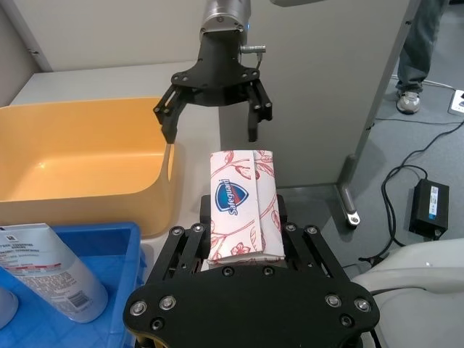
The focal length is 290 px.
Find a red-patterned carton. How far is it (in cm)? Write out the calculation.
Position in the image: (245, 221)
Opposite edges: (211, 209), (277, 205)
Span in pixels = √((277 − 211)² + (209 − 205)²) = 66 px
Physical span ≈ 3.4 cm
Distance = focal length × physical span / span in pixels = 290 × 3.4 / 66 = 14.9 cm
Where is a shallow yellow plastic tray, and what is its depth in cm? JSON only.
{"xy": [85, 162], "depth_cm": 49.8}
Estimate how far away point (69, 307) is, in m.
0.300
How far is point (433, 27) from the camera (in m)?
1.399
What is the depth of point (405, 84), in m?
1.714
